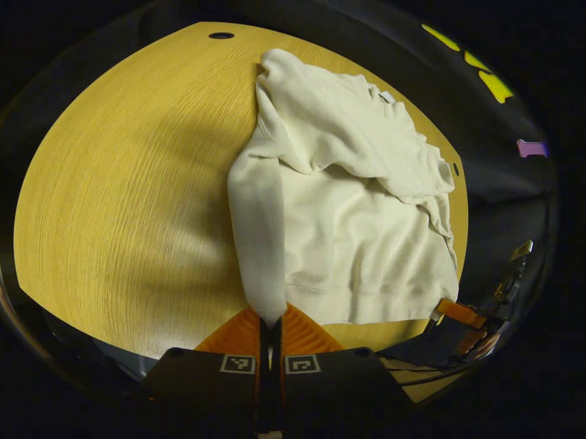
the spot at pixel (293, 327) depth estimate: 10.6 centimetres
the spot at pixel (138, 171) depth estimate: 12.8 centimetres
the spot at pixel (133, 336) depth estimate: 10.7 centimetres
